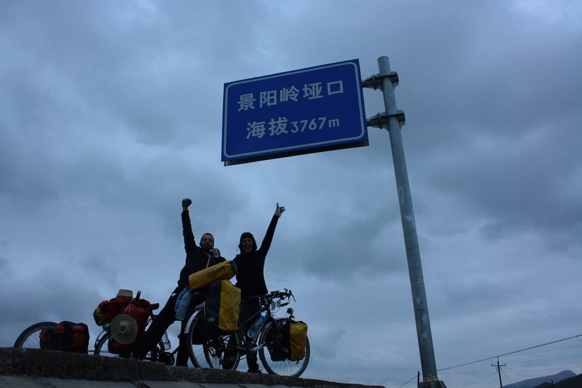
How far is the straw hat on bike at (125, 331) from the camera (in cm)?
457.0
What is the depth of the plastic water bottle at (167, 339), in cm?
492.2
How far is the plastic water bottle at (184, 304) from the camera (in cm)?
477.3
